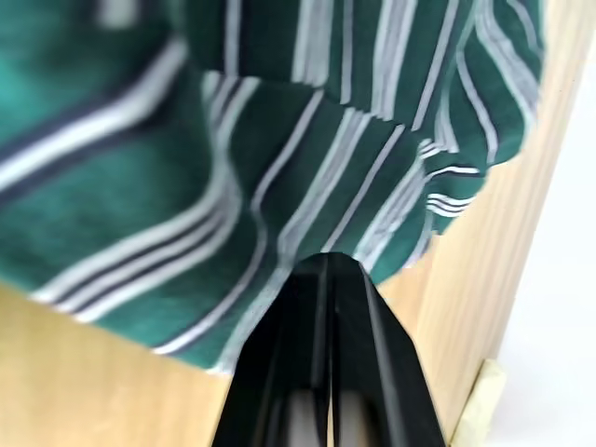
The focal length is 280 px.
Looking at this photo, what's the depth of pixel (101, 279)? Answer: 7 cm
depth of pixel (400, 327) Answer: 6 cm
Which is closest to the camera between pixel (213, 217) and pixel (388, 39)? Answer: Pixel (213, 217)
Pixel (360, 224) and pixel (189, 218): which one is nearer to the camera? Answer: Pixel (189, 218)
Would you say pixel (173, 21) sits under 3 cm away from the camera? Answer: No
